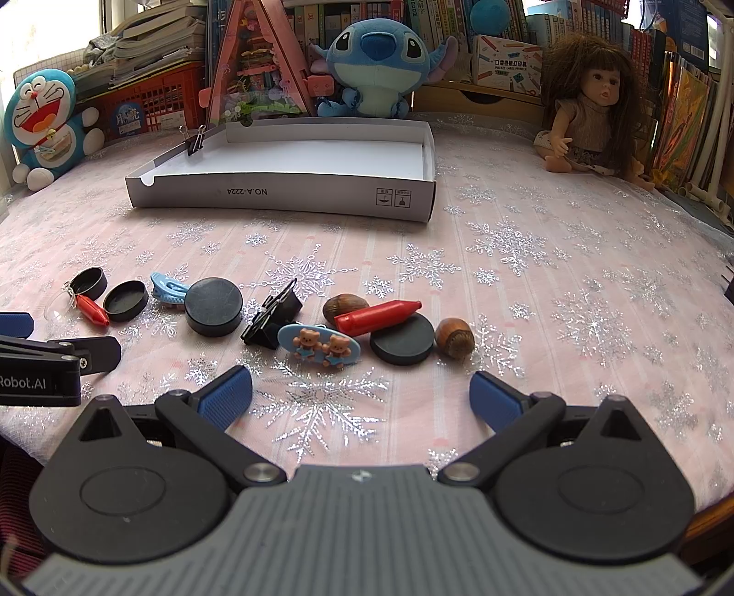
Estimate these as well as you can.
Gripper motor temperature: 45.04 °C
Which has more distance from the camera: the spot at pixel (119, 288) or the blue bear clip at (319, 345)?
spot at pixel (119, 288)

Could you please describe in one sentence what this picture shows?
A robot gripper faces a table with a snowflake-patterned cloth, where small items such as black discs, clips, nuts and red objects lie in front of a shallow open box, with toys and books behind.

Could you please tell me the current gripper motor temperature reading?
The gripper motor temperature is 45.04 °C.

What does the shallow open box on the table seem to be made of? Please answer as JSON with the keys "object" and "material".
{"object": "shallow open box", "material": "cardboard"}

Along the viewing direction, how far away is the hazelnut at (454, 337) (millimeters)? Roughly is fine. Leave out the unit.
161

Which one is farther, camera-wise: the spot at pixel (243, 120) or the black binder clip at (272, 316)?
spot at pixel (243, 120)

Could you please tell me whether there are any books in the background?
Yes, there are.

